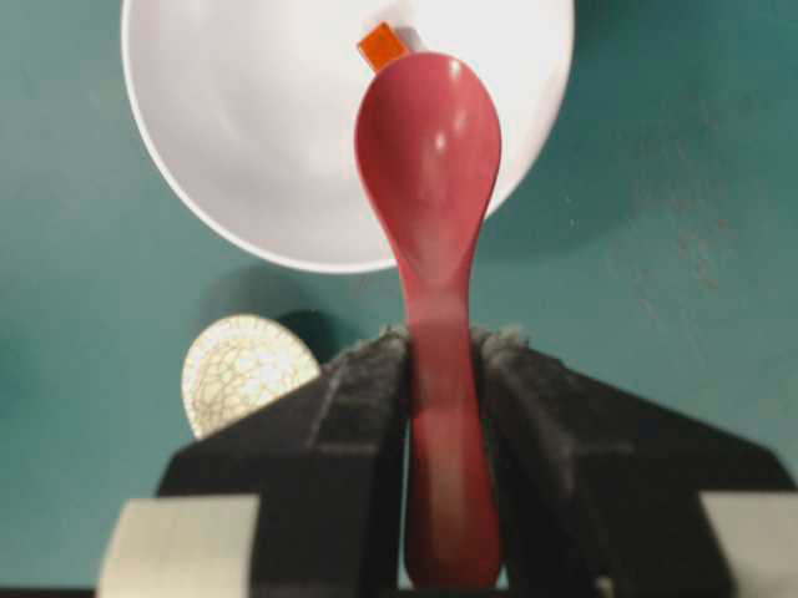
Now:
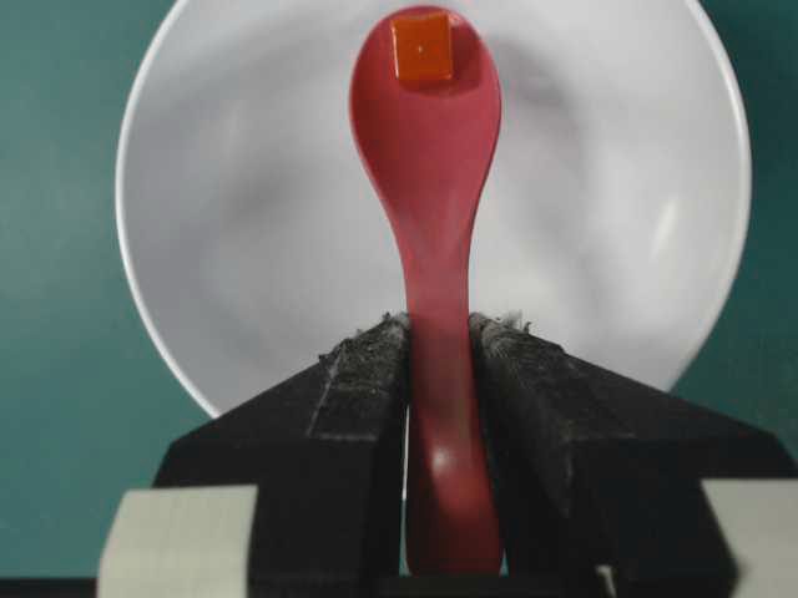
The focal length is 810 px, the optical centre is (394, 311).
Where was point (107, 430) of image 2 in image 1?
[158, 271]
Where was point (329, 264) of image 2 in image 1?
[298, 114]
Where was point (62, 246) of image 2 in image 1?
[99, 133]
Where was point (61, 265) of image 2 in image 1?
[101, 149]
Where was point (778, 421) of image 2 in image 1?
[662, 188]
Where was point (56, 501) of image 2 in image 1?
[130, 330]
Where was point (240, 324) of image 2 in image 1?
[233, 166]
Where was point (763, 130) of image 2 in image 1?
out of view
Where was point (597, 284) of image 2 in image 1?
[497, 96]
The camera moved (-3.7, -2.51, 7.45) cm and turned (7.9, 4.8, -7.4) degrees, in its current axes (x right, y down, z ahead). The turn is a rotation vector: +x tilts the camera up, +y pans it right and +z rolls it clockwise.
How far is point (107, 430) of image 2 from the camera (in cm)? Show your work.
Match in image 1: (158, 271)
Lens distortion: small
Without the rotation = (158, 271) rotated by (-7.9, -4.8, 7.4) degrees = (83, 348)
Parallax in y = 348 - 430 = -82 px
Pixels from centre = 348 - 311 = 37 px
Depth = (focal length * move down - pixels from centre * move ahead) / parallax = (810 * (-2.51) - 37 * 7.45) / (-82) = (-2033.1 - 275.65) / (-82) = -2308.75 / (-82) = 28.2 cm
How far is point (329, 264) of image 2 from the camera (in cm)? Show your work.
Match in image 1: (298, 114)
Lens distortion: small
Without the rotation = (298, 114) rotated by (-7.9, -4.8, 7.4) degrees = (251, 212)
Parallax in x = 251 - 329 = -78 px
Pixels from centre = 251 - 394 = -143 px
Depth = (focal length * move right - pixels from centre * move ahead) / parallax = (810 * (-3.7) - (-143) * 7.45) / (-78) = (-2997 - (-1065.35)) / (-78) = -1931.65 / (-78) = 24.8 cm
